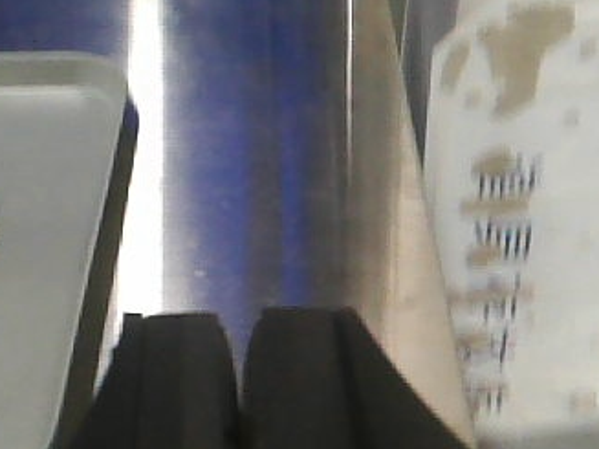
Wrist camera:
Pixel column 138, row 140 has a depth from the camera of 43.0cm.
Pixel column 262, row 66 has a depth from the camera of 47.0cm.
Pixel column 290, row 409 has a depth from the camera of 9.3cm.
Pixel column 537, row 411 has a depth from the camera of 129.6cm.
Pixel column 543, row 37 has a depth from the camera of 85.2cm.
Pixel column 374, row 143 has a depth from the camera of 42.7cm.
